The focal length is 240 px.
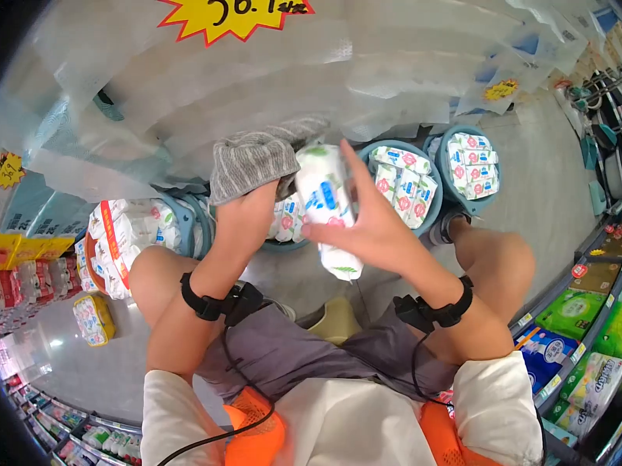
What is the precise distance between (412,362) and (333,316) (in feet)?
1.02

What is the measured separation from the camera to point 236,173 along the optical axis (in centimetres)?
19.7

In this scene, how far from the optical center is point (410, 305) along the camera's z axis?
0.952 feet

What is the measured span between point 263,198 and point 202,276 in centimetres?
11.6

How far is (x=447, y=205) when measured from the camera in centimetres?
70.9

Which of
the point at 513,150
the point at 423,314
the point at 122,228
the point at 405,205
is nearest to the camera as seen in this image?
the point at 423,314

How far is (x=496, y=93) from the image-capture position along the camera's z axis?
1.318ft

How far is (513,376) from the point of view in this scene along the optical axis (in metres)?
0.18

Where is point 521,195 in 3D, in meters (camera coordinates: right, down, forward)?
(0.949, -0.174, 0.759)

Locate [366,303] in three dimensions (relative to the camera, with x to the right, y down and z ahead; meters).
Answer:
(0.185, 0.239, 0.773)

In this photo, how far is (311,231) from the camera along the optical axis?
10.77 inches

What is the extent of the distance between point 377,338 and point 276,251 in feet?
1.32

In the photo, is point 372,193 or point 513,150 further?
point 513,150

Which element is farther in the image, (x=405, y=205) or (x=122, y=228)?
(x=405, y=205)

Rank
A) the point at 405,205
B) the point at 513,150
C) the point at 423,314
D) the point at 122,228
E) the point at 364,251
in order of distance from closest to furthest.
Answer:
the point at 364,251, the point at 423,314, the point at 122,228, the point at 405,205, the point at 513,150

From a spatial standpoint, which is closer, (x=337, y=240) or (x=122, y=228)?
(x=337, y=240)

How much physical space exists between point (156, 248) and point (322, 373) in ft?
1.18

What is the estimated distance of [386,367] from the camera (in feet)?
1.29

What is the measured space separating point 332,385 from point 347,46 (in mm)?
469

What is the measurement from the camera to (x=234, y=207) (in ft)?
0.71

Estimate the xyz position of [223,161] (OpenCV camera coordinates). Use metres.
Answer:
(-0.075, -0.060, 0.188)

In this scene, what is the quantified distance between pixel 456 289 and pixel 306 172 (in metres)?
0.23

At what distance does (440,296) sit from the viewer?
24.8cm
